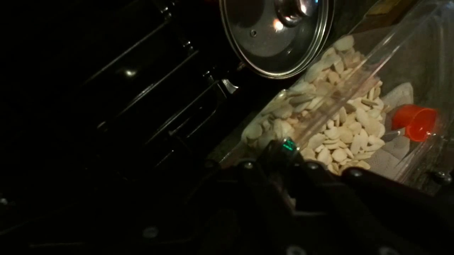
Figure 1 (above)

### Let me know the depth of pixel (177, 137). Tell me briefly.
I'd estimate 395 mm.

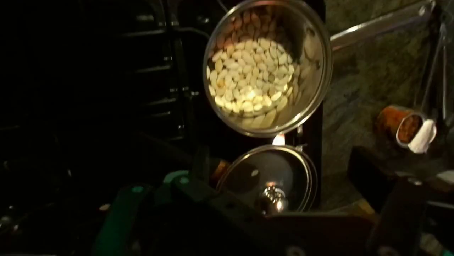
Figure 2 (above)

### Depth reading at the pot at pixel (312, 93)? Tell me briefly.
Somewhere near 380 mm.

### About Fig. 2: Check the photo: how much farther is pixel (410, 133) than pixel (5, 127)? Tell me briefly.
It's 195 mm deeper.

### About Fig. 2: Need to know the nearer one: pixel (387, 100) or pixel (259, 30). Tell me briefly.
The closer one is pixel (259, 30).

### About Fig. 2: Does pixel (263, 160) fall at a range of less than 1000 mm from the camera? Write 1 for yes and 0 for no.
1

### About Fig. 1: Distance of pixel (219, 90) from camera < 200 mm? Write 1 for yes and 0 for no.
0

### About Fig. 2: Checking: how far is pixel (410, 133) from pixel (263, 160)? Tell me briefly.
Estimated: 341 mm.

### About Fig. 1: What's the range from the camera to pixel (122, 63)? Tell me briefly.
Pixel (122, 63) sits about 326 mm away.

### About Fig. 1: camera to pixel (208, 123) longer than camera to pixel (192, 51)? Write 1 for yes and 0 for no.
1

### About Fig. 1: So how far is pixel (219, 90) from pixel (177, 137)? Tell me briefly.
Close to 100 mm.

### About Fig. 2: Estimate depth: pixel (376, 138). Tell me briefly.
The camera is 607 mm from pixel (376, 138).

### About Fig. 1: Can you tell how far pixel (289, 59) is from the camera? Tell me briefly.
Maybe 414 mm.

